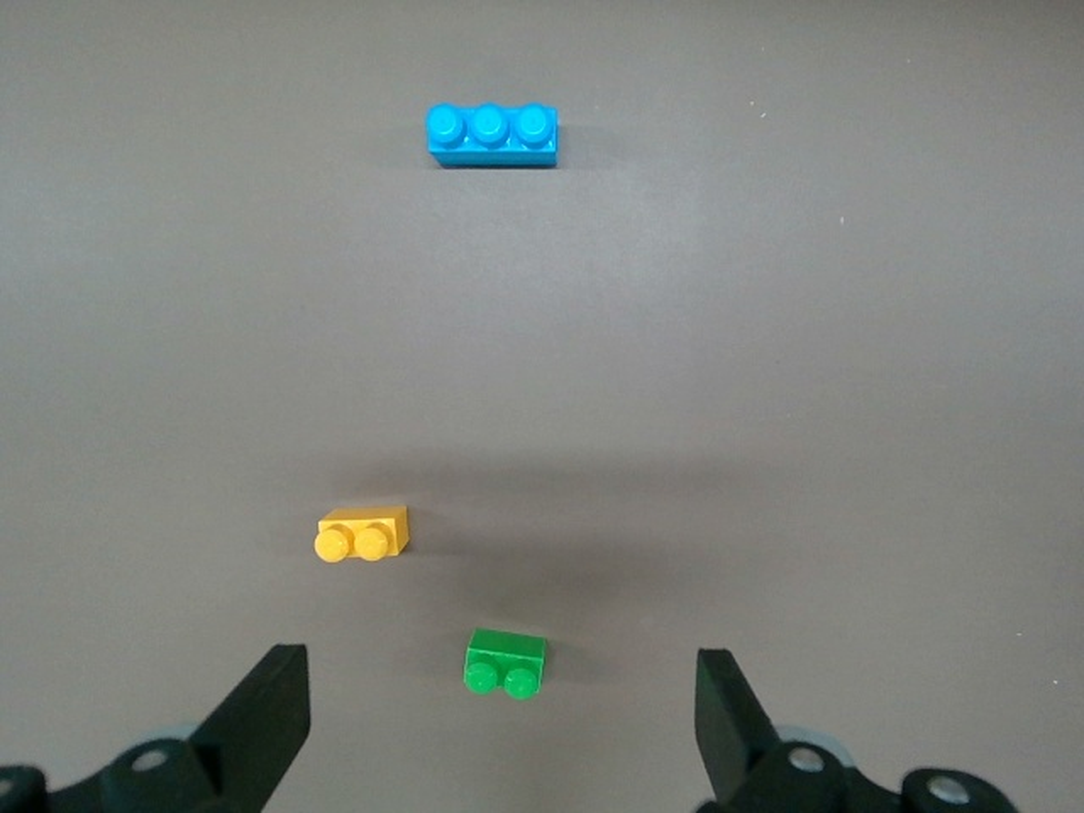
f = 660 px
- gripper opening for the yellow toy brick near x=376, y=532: 40 mm.
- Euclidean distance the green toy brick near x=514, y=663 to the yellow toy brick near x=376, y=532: 153 mm.
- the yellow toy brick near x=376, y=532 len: 70 mm.
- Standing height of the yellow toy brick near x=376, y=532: 56 mm.
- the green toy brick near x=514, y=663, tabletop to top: 54 mm.
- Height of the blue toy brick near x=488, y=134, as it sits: 55 mm.
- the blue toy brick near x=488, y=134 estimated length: 92 mm.
